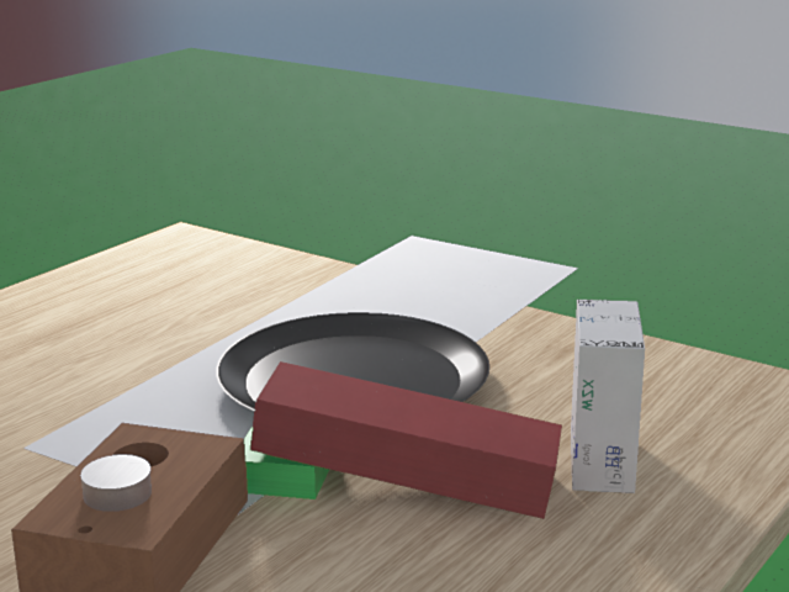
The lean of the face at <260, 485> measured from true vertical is 0°.
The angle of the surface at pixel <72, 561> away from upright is 0°.
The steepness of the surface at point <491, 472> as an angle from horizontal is 90°.
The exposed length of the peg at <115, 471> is 17 millimetres.
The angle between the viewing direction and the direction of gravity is 68°.
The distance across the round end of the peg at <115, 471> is 44 millimetres.
